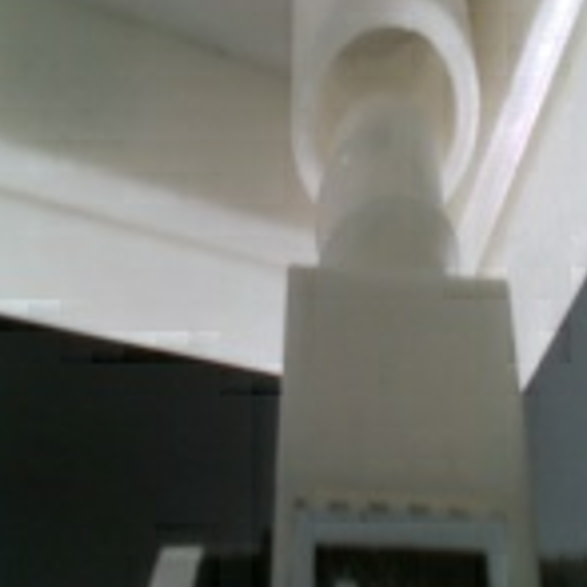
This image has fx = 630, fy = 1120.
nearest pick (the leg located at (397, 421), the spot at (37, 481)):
the leg located at (397, 421)
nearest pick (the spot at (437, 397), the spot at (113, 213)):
the spot at (437, 397)
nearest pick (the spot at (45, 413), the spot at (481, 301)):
the spot at (481, 301)
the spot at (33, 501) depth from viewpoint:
23.1 centimetres
